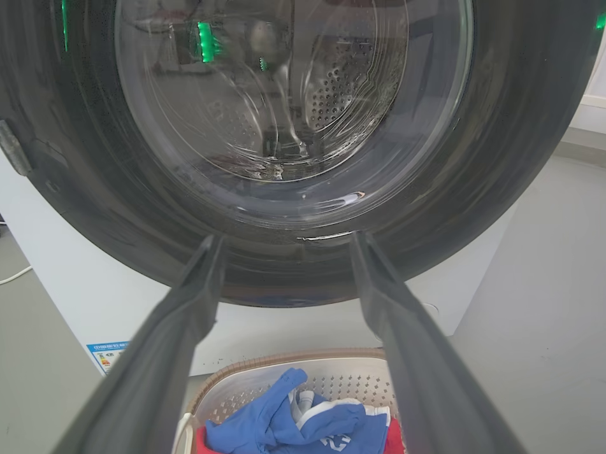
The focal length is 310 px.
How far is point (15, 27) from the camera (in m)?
0.20
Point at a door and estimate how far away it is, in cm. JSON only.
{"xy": [503, 158], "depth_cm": 30.5}
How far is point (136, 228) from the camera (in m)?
0.30
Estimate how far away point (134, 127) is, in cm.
28.4
